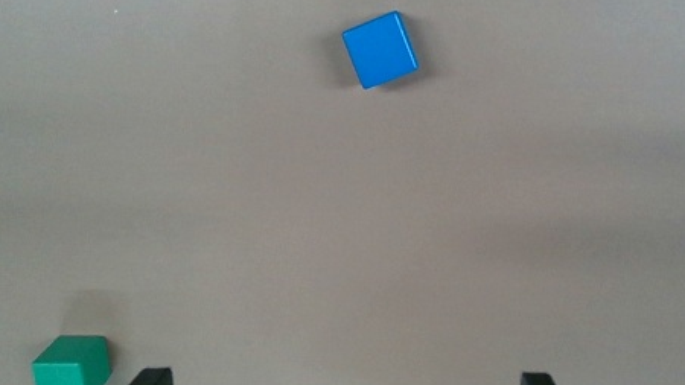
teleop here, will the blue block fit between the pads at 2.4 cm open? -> No
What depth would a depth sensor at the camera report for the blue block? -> 47.7 cm
